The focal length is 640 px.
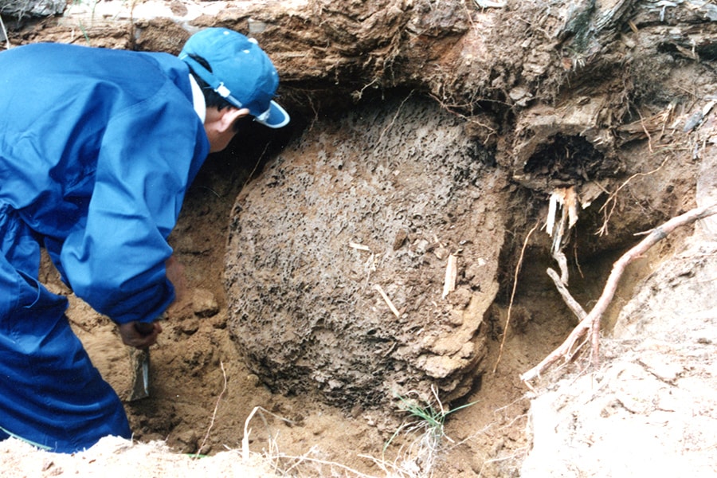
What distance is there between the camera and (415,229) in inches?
97.2

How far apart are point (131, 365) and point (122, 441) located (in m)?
0.98

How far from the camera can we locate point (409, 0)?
2285 millimetres

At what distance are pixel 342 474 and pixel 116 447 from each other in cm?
91

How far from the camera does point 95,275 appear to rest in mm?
1642

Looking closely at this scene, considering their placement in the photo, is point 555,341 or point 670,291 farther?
point 555,341

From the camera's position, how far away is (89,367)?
2.04m

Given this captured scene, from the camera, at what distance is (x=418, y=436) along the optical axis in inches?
90.9

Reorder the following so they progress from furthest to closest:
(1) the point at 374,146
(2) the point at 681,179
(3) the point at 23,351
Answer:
1. (1) the point at 374,146
2. (2) the point at 681,179
3. (3) the point at 23,351

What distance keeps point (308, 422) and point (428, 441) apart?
553 mm

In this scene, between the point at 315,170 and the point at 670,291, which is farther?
the point at 315,170

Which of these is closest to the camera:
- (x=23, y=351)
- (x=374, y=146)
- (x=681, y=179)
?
(x=23, y=351)

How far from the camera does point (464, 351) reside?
2248 mm

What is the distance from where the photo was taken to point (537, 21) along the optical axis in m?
2.15

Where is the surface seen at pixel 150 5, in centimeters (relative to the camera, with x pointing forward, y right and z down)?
(248, -81, -90)

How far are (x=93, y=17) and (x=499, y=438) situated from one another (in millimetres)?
2176

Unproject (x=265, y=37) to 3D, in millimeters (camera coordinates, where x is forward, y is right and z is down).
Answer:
(2473, -358, -775)

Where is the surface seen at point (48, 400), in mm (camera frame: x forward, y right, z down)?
(1912, -923, 481)

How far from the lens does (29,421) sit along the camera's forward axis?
1.89m

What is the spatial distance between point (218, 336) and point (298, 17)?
1.38 m

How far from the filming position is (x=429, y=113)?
101 inches

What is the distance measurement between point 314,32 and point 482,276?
111 centimetres

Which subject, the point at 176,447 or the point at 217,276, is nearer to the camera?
the point at 176,447
